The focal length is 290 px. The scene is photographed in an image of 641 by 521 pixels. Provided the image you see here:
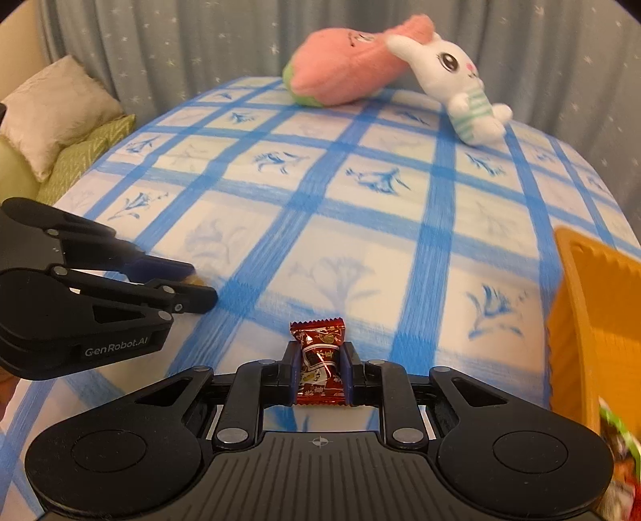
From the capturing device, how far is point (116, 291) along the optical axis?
0.110m

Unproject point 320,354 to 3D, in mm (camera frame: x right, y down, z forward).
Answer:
(1, 36, 138)

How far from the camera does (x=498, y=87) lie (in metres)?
0.445

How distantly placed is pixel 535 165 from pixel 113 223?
54.7cm

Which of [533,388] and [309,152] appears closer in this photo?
[533,388]

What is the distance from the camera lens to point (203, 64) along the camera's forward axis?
2.099ft

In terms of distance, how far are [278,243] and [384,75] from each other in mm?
320

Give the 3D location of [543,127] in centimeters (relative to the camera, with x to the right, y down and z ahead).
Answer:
(50.3, -33.8, 47.1)

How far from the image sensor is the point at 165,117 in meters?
0.437

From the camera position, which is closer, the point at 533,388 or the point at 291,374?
the point at 291,374

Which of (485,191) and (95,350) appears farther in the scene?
(485,191)

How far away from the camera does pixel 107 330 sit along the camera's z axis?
0.088 m

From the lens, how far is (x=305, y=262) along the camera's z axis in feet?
0.725

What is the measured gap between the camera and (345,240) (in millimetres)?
234

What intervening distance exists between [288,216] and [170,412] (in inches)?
8.27

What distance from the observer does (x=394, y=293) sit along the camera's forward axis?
8.01 inches

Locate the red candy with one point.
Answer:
[321,361]

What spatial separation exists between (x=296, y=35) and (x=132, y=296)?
2.291 ft
